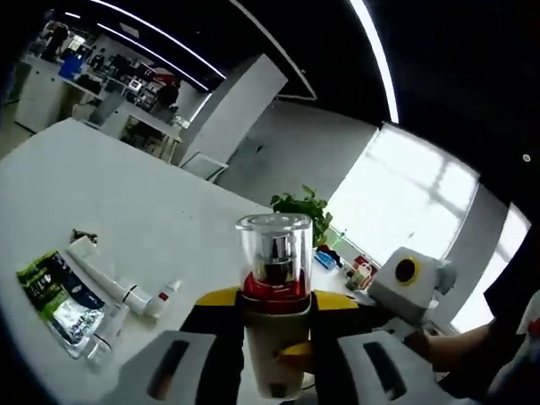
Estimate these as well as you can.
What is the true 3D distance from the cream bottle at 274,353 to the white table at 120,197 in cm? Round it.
58
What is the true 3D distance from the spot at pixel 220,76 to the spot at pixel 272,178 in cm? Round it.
366
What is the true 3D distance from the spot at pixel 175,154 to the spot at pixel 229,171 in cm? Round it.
129
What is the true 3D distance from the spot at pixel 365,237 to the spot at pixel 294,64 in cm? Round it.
278
